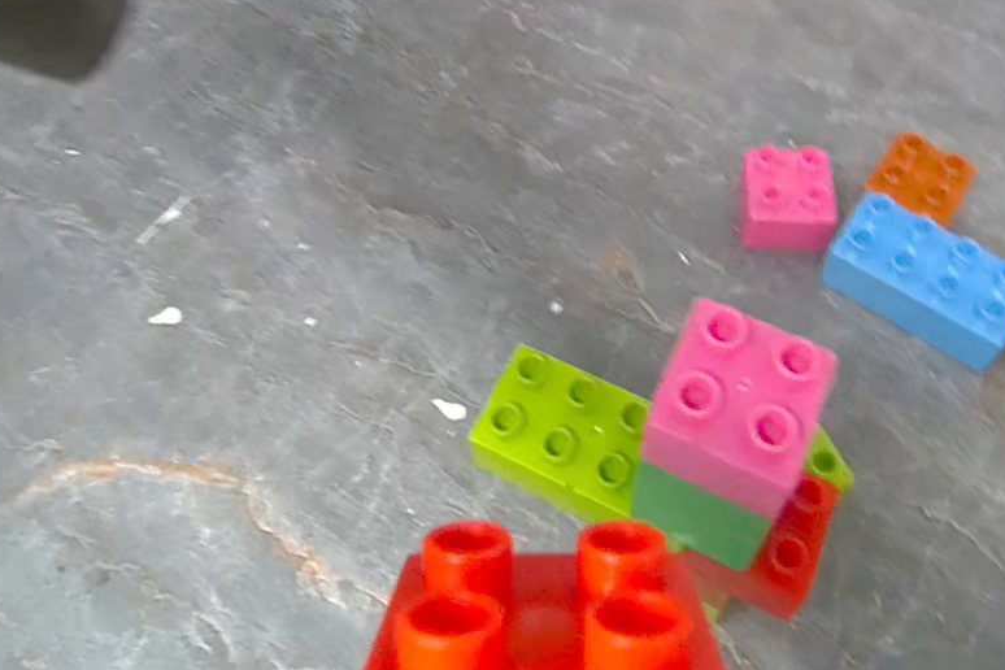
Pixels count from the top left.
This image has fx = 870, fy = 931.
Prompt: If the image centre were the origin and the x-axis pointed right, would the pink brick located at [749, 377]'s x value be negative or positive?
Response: positive

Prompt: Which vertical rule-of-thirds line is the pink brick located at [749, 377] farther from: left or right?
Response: left

